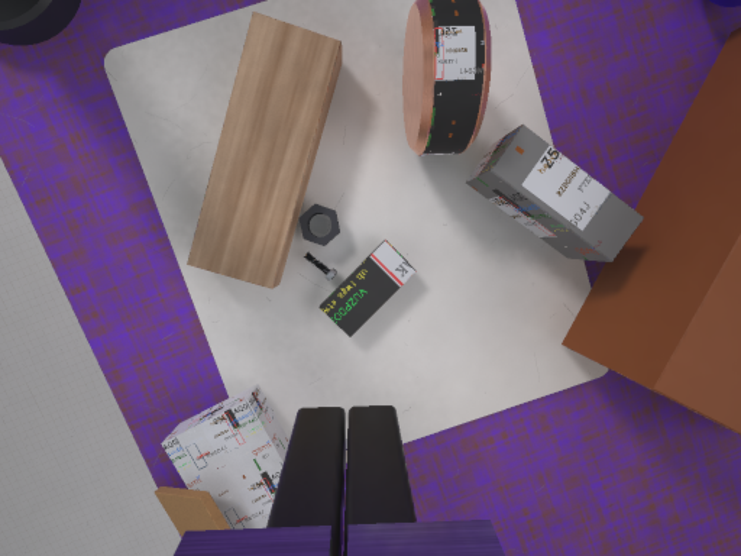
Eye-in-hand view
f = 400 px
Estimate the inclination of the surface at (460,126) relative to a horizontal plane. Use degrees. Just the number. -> 54
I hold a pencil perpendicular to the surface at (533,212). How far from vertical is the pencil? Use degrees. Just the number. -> 89
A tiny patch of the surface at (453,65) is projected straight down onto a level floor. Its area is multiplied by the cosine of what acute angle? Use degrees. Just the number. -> 12
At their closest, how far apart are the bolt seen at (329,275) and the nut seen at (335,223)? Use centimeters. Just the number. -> 0.7
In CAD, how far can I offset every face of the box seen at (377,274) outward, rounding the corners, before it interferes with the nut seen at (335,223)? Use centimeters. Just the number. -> 2.6
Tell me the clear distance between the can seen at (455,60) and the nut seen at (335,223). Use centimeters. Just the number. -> 6.4
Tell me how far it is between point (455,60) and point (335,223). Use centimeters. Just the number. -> 12.3
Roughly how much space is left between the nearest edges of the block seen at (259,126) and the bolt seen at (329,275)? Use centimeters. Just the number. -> 1.1
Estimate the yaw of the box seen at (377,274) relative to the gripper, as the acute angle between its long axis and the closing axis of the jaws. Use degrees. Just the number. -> 44
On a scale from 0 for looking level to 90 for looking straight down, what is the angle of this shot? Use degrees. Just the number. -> 84
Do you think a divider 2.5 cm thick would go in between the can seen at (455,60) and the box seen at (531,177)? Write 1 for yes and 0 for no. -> 0
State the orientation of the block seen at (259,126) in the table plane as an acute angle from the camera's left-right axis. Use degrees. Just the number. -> 73
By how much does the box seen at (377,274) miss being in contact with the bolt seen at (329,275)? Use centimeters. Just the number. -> 0.7
